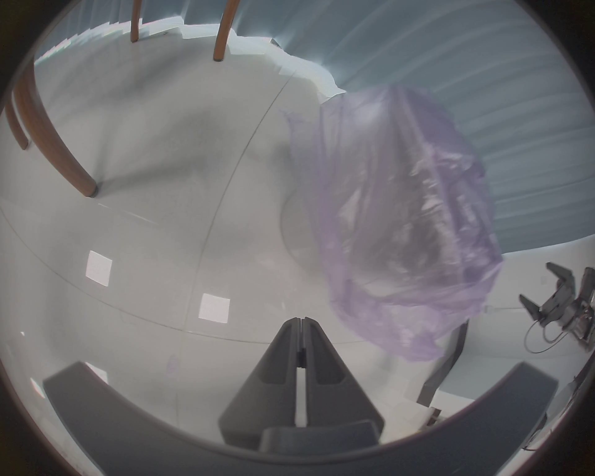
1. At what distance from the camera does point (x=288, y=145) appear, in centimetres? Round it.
The depth is 32 centimetres.
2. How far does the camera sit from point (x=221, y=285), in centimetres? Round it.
Approximately 23 centimetres.
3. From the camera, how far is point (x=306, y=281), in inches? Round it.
Roughly 12 inches from the viewpoint.
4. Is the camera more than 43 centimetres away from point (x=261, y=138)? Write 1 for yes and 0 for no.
0
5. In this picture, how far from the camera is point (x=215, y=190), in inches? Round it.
Approximately 9 inches.
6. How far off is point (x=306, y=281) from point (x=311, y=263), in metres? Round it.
Just about 0.04 metres.
